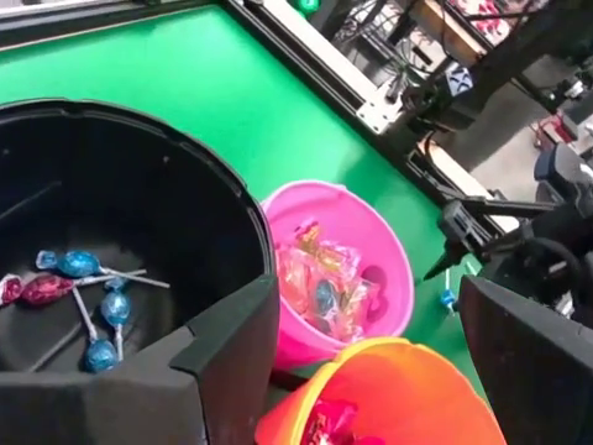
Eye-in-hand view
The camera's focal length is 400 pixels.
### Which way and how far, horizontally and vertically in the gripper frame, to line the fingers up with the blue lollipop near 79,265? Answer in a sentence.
You'd move 204 mm left and 73 mm down.

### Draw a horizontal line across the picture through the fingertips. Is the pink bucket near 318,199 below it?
No.

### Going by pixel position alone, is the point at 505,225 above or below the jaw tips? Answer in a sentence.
The point at 505,225 appears above the jaw tips in the frame.

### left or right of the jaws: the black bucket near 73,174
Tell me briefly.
Confirmed: left.

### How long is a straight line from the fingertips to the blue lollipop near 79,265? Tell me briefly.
Something like 276 mm.

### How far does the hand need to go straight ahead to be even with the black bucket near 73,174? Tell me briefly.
Looks like 164 mm.

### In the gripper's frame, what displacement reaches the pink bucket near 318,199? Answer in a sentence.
You'd move 29 mm left, 45 mm down and 248 mm forward.

